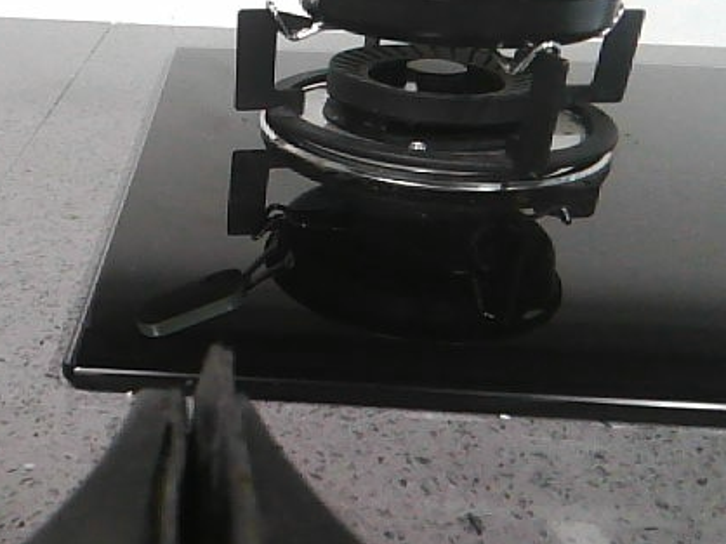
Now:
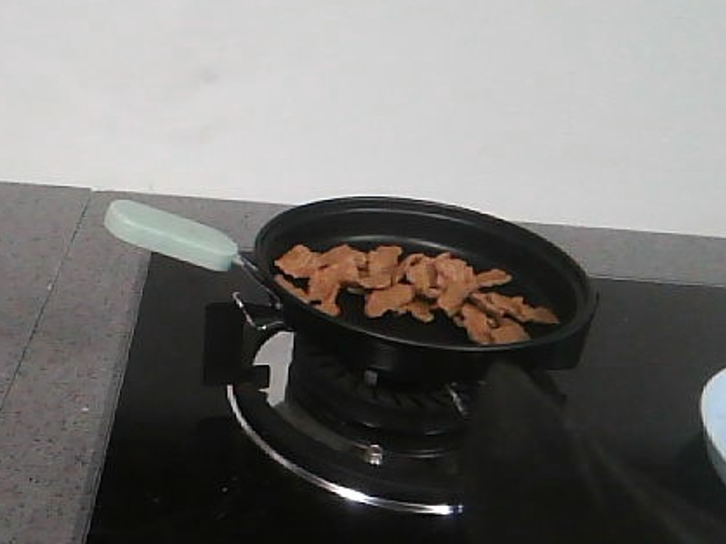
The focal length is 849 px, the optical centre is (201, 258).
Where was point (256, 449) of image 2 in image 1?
[294, 163]
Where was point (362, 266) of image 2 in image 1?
out of view
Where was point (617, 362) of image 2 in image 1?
[664, 110]
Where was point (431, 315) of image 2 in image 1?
hidden
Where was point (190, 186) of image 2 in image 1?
[212, 14]
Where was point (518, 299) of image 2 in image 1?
hidden
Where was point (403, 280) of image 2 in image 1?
out of view
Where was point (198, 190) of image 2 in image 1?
[221, 18]
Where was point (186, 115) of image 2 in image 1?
out of view
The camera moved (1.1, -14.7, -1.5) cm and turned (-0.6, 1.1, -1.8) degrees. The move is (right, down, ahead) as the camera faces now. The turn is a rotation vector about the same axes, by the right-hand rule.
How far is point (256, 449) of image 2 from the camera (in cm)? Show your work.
In image 1: (294, 163)
Lens distortion: small
Without the rotation = (294, 163) rotated by (0.6, -1.1, 1.8) degrees = (281, 157)
Parallax in y = 157 − 449 = -292 px
Pixels from centre = 157 − 258 = -101 px
Depth = (focal length × move down − pixels from centre × move ahead) ÷ parallax = (849 × (-14.7) − (-101) × (-1.5)) ÷ (-292) = (-12480.3 − 151.5) ÷ (-292) = -12631.8 ÷ (-292) = 43.3 cm
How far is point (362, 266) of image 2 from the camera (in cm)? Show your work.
In image 1: out of view, so can't triangulate
Estimated depth ≈ 46.4 cm
